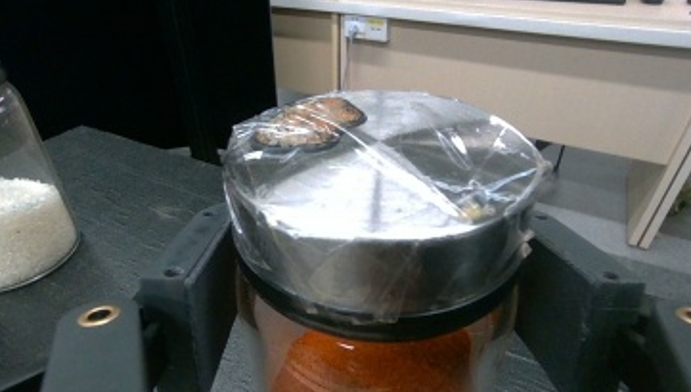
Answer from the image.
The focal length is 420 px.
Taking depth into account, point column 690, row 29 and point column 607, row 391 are 1432 mm apart.
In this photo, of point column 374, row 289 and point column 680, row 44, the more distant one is point column 680, row 44.
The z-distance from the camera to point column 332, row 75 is 1677 mm.
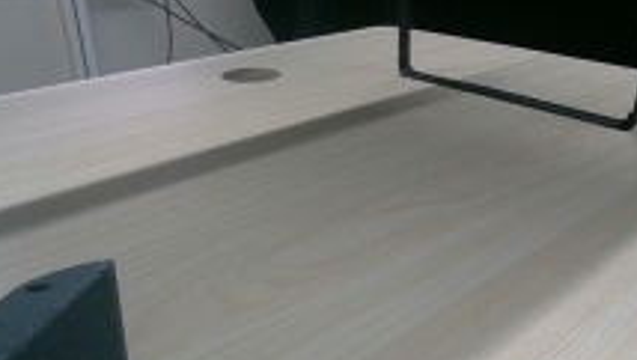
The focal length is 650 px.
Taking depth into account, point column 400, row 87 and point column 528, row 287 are 318 mm apart.
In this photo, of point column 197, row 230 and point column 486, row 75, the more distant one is point column 486, row 75.
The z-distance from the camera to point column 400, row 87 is 554 mm.
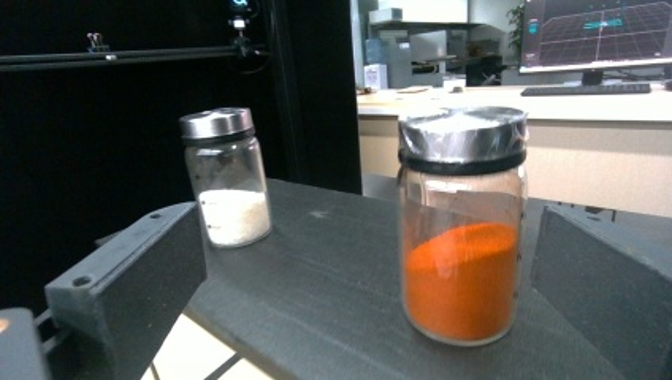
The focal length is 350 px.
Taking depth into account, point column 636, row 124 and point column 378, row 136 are 1048 mm apart.
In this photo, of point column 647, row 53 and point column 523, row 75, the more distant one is point column 523, row 75.
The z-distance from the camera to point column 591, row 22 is 1415 mm.
